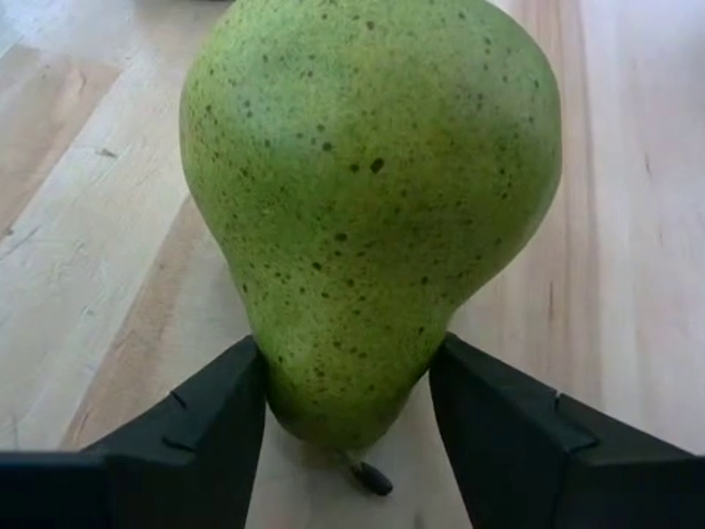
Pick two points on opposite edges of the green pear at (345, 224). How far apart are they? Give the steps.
Actual span ≈ 5.8 cm
Opposite edges: (207, 224), (538, 224)
Span in pixels = 538 − 207 = 331 px
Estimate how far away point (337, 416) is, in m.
0.094
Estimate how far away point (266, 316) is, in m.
0.090
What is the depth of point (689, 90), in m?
0.184
